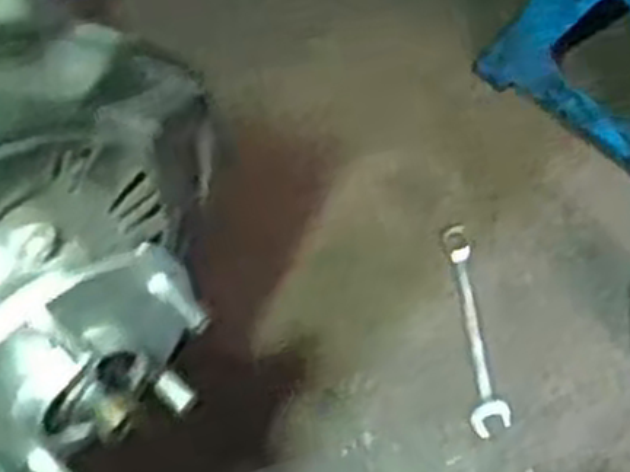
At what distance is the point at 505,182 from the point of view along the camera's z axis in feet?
3.23

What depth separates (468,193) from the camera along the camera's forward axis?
3.210 feet

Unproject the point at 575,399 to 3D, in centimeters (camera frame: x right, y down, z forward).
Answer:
(21.7, 13.9, 90.7)

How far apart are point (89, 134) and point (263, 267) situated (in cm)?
47.2

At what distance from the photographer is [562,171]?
984 mm

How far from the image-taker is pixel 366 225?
98.9cm

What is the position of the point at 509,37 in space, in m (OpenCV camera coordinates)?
(0.174, -0.180, 0.988)

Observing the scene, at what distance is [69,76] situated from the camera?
51.0 centimetres

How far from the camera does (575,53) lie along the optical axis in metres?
0.94

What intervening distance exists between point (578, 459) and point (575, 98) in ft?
1.04

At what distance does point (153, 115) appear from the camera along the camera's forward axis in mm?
557

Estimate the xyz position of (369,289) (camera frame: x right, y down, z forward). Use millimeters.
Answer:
(48, 46, 974)

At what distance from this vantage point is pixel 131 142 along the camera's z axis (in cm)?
55.4

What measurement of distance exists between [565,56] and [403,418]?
343mm

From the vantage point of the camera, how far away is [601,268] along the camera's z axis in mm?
945

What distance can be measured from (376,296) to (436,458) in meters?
0.15

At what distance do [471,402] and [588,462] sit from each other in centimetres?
11.1
